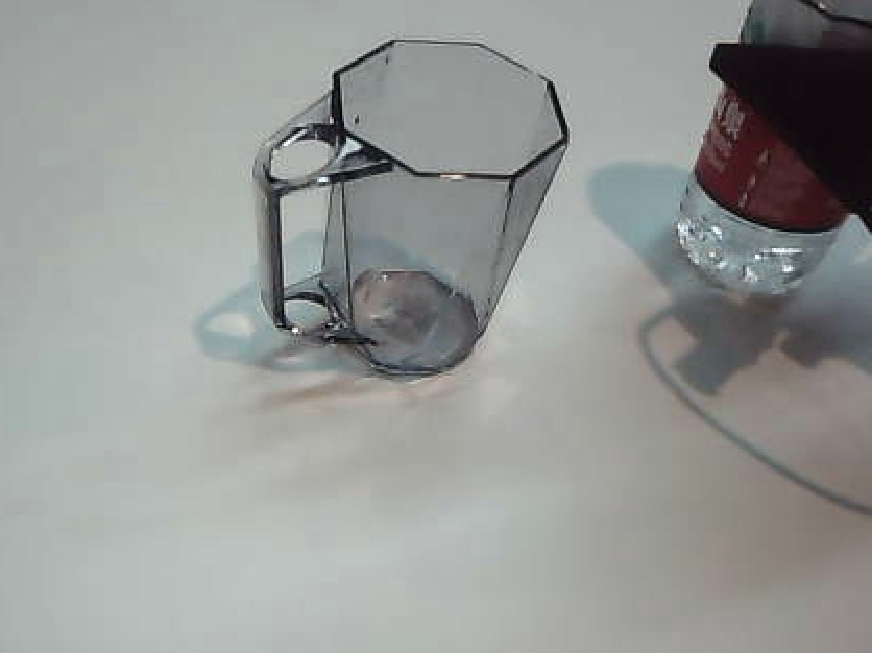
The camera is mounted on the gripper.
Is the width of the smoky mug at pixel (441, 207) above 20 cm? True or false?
False

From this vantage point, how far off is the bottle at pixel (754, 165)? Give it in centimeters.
37.3 cm

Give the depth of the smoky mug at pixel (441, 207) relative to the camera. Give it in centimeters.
30.8 cm

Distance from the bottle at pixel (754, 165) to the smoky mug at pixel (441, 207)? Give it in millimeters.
149 mm

